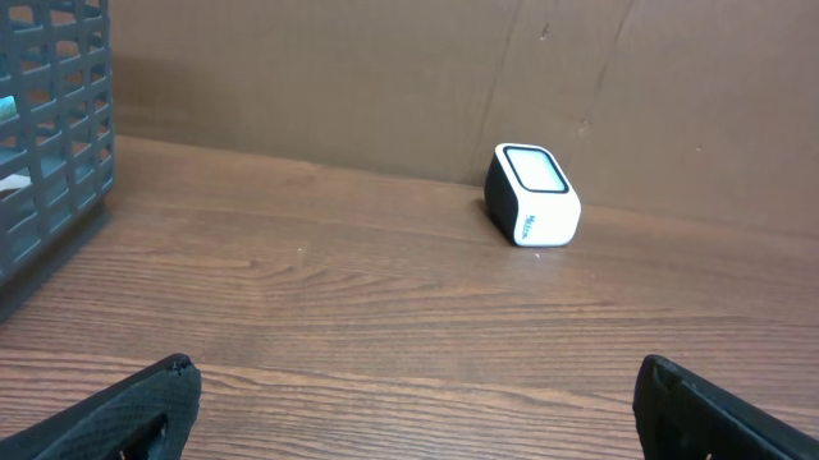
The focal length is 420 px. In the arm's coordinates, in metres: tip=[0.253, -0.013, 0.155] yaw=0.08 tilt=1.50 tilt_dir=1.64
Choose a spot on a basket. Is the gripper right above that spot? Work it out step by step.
Basket: at (55, 44)
Spot straight below the gripper: below the image
Gap right in the image ≈ -0.236 m
Gap up in the image ≈ 0.224 m
Image right, in the arm's axes = (cos(yaw), sin(yaw)) = (cos(0.08), sin(0.08)) = (0.997, 0.080)
Image up, in the arm's axes = (-sin(yaw), cos(yaw)) = (-0.080, 0.997)
Move = gap right × image right + gap up × image up = -0.236 × (0.997, 0.080) + 0.224 × (-0.080, 0.997) = (-0.253, 0.204) m
Goal = tip + move = (0.253, -0.013) + (-0.253, 0.204) = (0.000, 0.191) m
Length of the move = √((-0.253)² + 0.204²) = 0.325 m
Lined up (within 0.02 m)? 0.325 ≥ 0.02, so no
